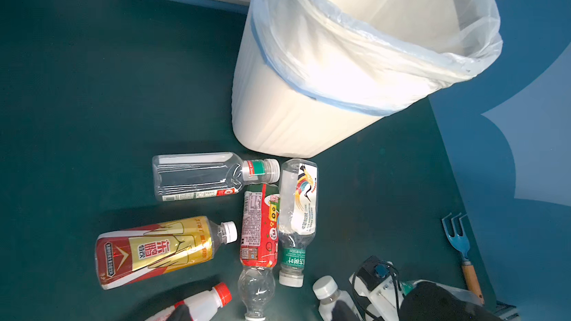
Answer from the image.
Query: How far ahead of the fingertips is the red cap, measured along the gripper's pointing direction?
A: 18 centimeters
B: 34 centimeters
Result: A: 18 centimeters
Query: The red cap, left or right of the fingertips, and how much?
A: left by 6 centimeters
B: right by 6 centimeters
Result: A: left by 6 centimeters
